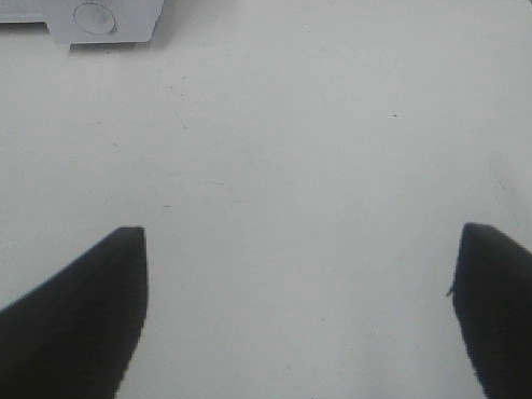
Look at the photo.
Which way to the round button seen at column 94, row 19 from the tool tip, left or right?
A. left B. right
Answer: A
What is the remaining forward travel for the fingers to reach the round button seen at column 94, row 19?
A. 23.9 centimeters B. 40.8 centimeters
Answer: B
